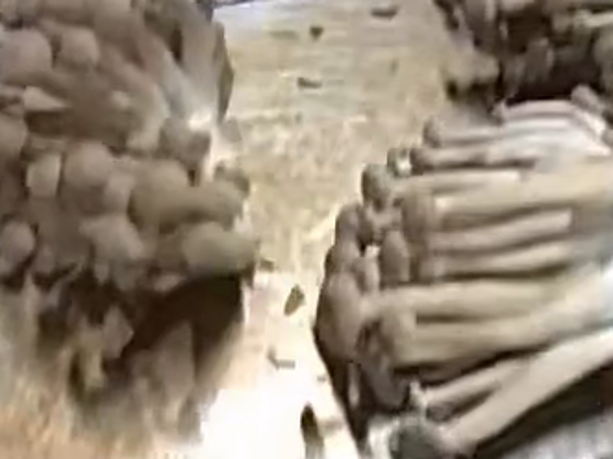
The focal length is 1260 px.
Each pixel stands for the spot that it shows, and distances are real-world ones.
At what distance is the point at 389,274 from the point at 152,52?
151 mm

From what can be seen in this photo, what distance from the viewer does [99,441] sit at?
580 mm

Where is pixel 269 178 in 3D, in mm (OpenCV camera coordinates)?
(-20, -27, 671)

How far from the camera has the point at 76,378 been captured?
0.600 meters

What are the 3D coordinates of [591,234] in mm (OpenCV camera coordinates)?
(126, 2, 571)

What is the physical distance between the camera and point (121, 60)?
1.910ft

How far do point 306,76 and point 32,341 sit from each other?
0.733 feet

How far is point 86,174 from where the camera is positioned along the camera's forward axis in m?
0.526

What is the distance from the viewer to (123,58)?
582mm

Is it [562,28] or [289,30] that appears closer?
[562,28]

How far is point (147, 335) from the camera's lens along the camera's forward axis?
61.6cm

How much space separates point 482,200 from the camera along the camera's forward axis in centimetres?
56.5

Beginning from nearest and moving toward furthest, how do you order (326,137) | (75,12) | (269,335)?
(75,12) < (269,335) < (326,137)

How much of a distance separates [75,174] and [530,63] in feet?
0.927

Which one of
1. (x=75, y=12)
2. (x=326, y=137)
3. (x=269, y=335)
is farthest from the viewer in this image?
(x=326, y=137)

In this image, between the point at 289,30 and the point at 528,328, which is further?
the point at 289,30

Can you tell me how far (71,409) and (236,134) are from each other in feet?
0.576

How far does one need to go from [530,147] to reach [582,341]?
0.101 m

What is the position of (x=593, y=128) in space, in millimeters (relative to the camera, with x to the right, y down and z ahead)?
(141, -50, 629)

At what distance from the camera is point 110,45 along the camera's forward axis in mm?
578

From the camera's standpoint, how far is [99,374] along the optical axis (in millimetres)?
602

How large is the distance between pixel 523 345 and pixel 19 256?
9.61 inches

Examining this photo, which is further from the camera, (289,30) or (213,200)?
(289,30)
